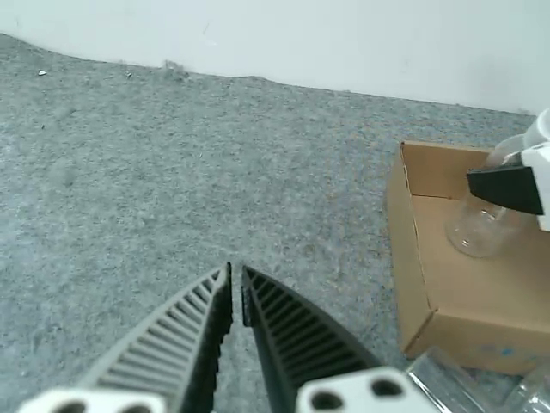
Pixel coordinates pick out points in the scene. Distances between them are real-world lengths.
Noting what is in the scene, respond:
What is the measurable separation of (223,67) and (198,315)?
0.531 metres

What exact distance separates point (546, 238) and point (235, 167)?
0.320 metres

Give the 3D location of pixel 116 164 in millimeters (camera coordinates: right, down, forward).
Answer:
(-170, -49, 418)

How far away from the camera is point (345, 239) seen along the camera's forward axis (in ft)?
1.203

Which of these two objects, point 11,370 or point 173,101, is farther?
point 173,101

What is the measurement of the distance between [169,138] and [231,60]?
18.6 cm

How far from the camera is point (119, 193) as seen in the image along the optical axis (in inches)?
15.41

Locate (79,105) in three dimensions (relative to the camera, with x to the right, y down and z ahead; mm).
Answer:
(-245, -131, 489)

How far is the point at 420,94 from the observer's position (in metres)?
0.560

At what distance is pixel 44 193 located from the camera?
0.387 metres

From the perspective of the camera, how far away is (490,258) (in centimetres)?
36.5

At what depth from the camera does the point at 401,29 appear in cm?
50.1

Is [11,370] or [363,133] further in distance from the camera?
[363,133]

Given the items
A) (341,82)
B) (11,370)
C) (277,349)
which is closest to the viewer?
(277,349)

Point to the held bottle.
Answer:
[480,227]

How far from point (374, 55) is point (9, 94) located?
481 mm

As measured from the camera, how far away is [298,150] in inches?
17.72

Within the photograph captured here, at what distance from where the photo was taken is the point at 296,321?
0.105m
